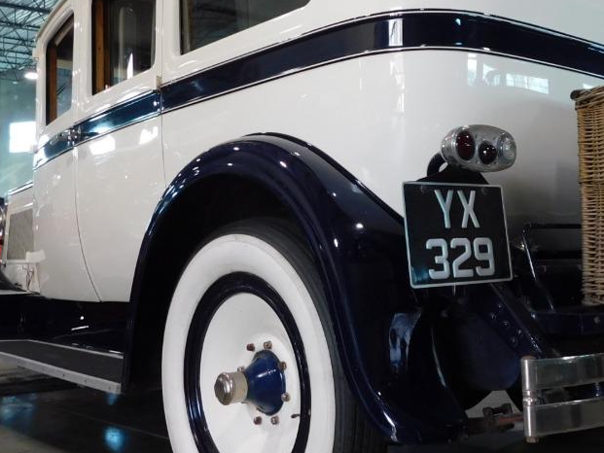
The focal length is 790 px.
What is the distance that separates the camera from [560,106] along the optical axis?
2382 mm

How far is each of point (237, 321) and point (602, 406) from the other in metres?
1.09

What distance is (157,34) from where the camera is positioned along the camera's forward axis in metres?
2.98

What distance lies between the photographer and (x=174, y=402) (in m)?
2.58

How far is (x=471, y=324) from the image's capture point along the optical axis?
1973mm

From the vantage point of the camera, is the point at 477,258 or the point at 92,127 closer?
the point at 477,258

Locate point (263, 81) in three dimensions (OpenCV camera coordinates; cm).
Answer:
(-12, -45, 246)

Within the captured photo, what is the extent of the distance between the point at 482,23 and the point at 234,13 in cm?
89

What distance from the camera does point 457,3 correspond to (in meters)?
2.12

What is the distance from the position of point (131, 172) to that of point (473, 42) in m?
1.55

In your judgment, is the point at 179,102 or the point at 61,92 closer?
the point at 179,102

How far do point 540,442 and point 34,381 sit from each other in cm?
357

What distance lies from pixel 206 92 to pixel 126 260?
877 mm

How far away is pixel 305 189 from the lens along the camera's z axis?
2056 millimetres

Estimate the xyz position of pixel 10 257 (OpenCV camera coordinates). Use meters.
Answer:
(-1.62, 0.16, 4.69)

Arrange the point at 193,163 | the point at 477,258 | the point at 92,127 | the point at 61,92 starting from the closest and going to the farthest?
1. the point at 477,258
2. the point at 193,163
3. the point at 92,127
4. the point at 61,92

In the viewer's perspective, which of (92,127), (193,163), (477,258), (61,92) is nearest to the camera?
(477,258)

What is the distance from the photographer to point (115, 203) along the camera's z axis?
3.28 meters

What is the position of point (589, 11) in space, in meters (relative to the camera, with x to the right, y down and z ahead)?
(0.97, -0.72, 2.54)

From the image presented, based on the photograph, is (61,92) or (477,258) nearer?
(477,258)

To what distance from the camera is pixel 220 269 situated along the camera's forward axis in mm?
2395

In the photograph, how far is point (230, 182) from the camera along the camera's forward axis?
2520 millimetres

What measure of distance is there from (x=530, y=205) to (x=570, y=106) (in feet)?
1.18
